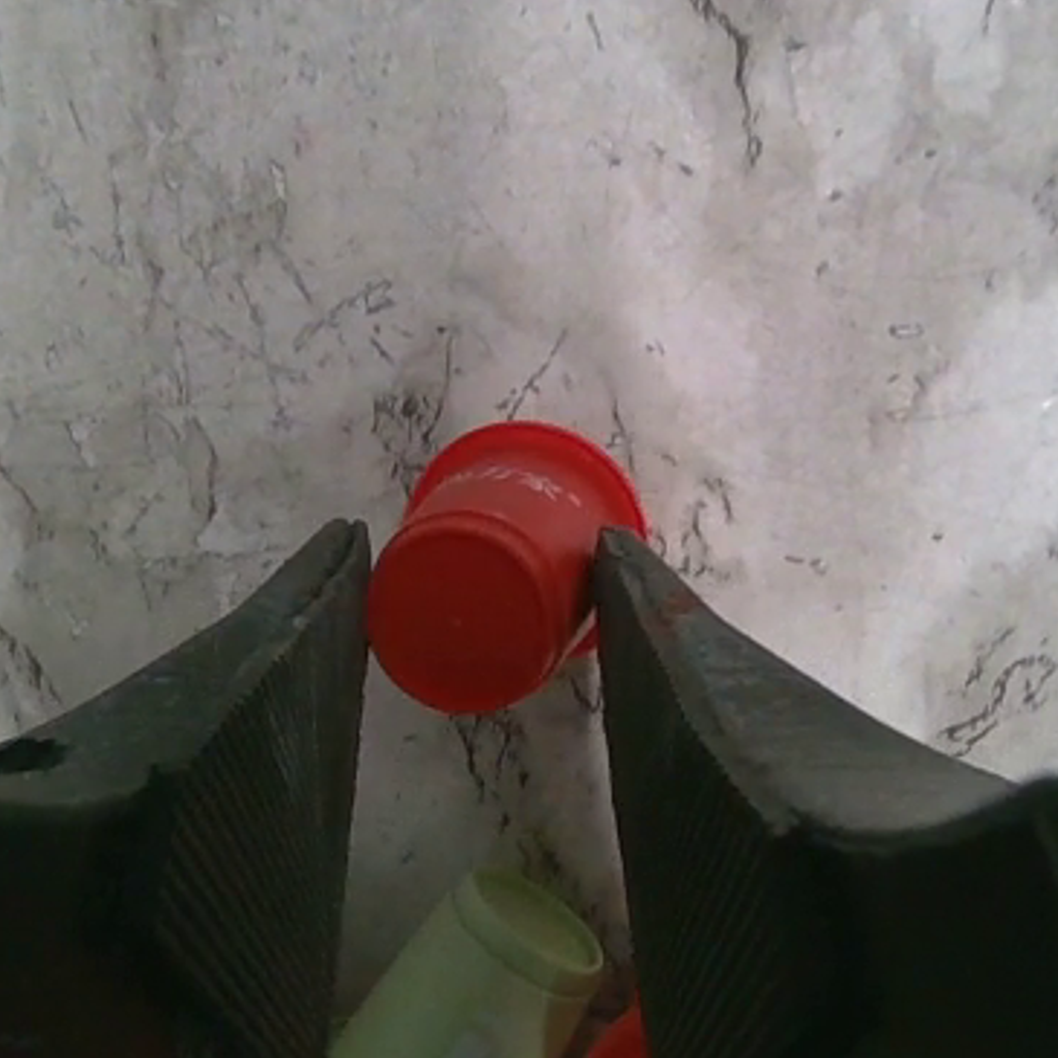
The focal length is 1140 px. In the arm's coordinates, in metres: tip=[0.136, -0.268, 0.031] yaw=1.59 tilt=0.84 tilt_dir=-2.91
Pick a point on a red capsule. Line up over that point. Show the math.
Red capsule: at (502, 543)
Where the gripper would land: (447, 549)
Error right in the image ≈ 0.011 m
Error up in the image ≈ 0.004 m
Image right, in the arm's axes = (cos(yaw), sin(yaw)) = (cos(1.59), sin(1.59)) = (-0.019, 1.000)
Image up, in the arm's axes = (-sin(yaw), cos(yaw)) = (-1.000, -0.019)
Move = error right · image right + error up · image up = 0.011 · (-0.019, 1.000) + 0.004 · (-1.000, -0.019) = (-0.004, 0.011) m
Target = tip + move = (0.136, -0.268) + (-0.004, 0.011) = (0.132, -0.257) m
Length of the move = √((-0.004)² + 0.011²) = 0.012 m
Lined up to begin with (within 0.02 m)? 0.012 < 0.02, so yes
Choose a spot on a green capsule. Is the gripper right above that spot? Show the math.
Green capsule: at (473, 984)
Where the gripper would land: (447, 549)
Error right in the image ≈ 0.003 m
Error up in the image ≈ -0.060 m
Image right, in the arm's axes = (cos(yaw), sin(yaw)) = (cos(1.59), sin(1.59)) = (-0.019, 1.000)
Image up, in the arm's axes = (-sin(yaw), cos(yaw)) = (-1.000, -0.019)
Move = error right · image right + error up · image up = 0.003 · (-0.019, 1.000) + (-0.060) · (-1.000, -0.019) = (0.060, 0.004) m
Target = tip + move = (0.136, -0.268) + (0.060, 0.004) = (0.196, -0.264) m
Length of the move = √(0.060² + 0.004²) = 0.060 m
Lined up (within 0.02 m)? 0.060 ≥ 0.02, so no
